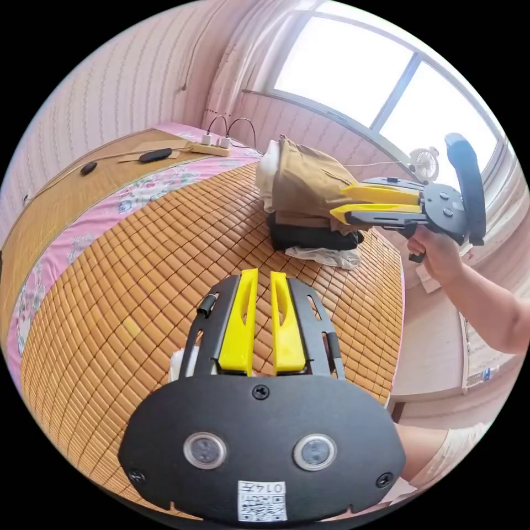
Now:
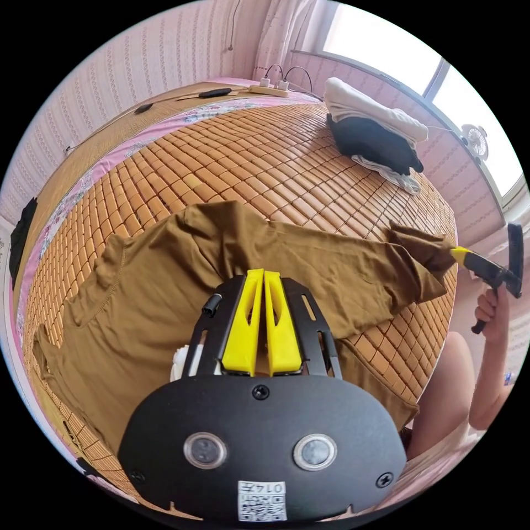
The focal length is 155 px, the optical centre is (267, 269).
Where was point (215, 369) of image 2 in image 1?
on the gripper
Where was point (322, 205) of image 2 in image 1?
hidden
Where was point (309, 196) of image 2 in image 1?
hidden
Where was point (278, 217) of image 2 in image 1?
hidden
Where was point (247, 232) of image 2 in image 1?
hidden
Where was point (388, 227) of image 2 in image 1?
hidden
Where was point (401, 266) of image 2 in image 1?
hidden
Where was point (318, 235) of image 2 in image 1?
hidden
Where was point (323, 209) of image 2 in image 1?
hidden
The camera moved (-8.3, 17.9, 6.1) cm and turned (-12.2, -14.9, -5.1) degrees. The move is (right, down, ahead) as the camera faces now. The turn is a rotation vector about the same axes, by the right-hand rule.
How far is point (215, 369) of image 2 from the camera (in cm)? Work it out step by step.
In image 1: it moves with the camera, so can't triangulate
Depth ≈ 5.6 cm
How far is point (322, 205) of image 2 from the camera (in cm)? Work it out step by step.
In image 1: hidden, so can't triangulate
Depth ≈ 22.9 cm
